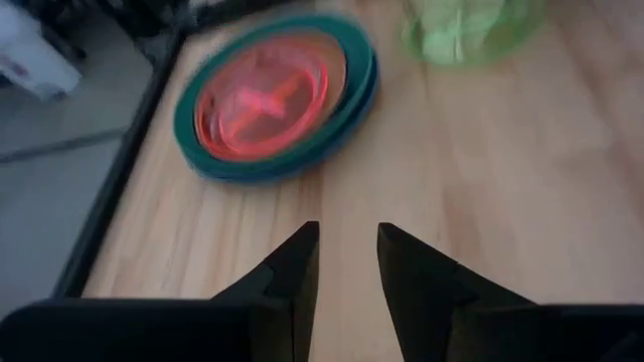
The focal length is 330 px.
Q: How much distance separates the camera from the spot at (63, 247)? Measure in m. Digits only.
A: 1.723
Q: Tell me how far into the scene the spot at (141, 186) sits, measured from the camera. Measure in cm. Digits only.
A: 41.9
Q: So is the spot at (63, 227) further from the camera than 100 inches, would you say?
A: no
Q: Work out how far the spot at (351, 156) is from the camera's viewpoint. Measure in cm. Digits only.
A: 33.6
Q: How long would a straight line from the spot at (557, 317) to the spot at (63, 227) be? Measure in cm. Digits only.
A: 233.1
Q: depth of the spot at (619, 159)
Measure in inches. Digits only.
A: 10.0
